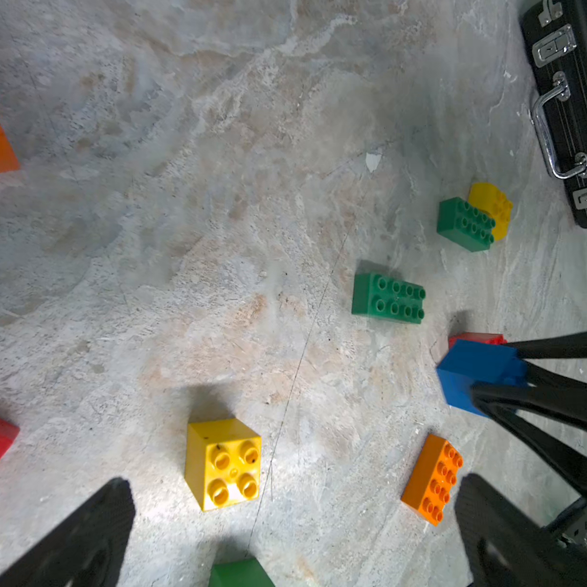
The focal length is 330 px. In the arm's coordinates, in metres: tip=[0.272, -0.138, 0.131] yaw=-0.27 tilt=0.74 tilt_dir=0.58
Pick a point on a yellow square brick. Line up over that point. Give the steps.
Yellow square brick: pixel (224, 462)
Where the gripper would land: (190, 399)
Error right in the picture ~ 0.008 m
Error up in the picture ~ -0.023 m
Picture right, in the arm's axes = (cos(yaw), sin(yaw)) = (cos(-0.27), sin(-0.27)) = (0.964, -0.267)
Picture up, in the arm's axes = (-sin(yaw), cos(yaw)) = (0.267, 0.964)
Move = error right * picture right + error up * picture up = 0.008 * (0.964, -0.267) + (-0.023) * (0.267, 0.964) = (0.002, -0.024) m
New position = tip + move = (0.272, -0.138) + (0.002, -0.024) = (0.274, -0.162) m
Length of the move = sqrt(0.002**2 + (-0.024)**2) = 0.024 m
Lined up to begin with (within 0.02 m)? 0.024 >= 0.02, so no
